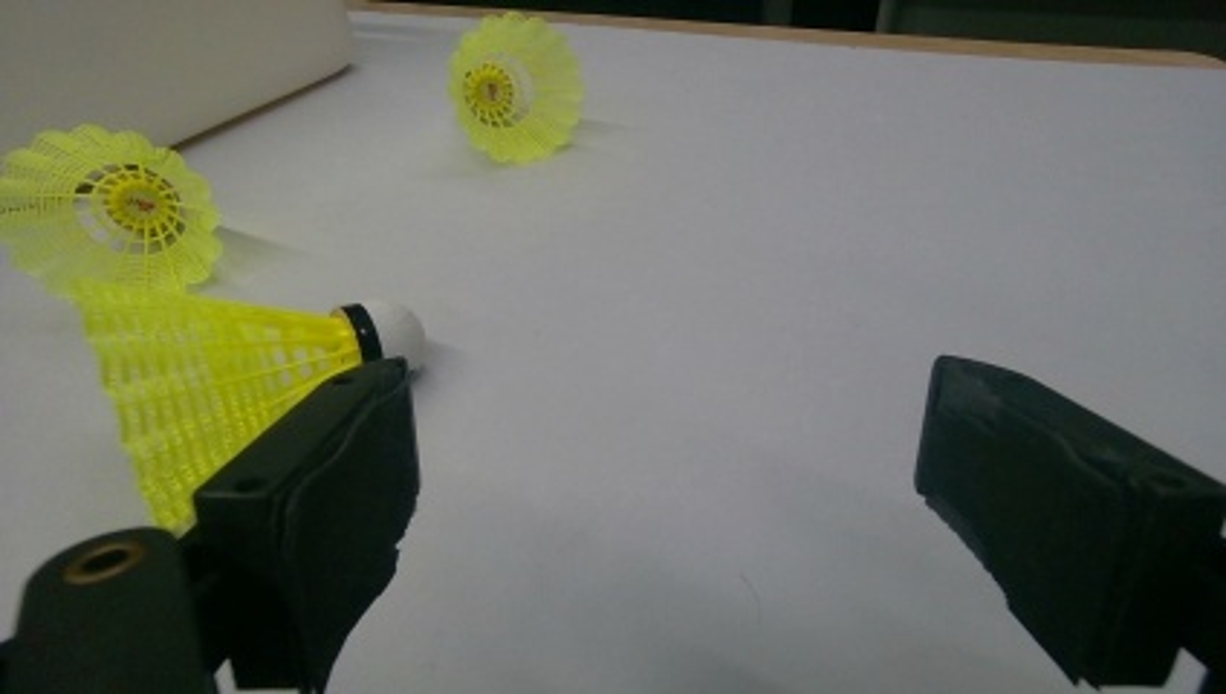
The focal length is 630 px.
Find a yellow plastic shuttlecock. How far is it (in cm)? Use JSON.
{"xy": [516, 79], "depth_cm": 29.7}
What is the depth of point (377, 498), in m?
0.079
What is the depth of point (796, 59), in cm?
38.9
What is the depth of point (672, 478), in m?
0.161
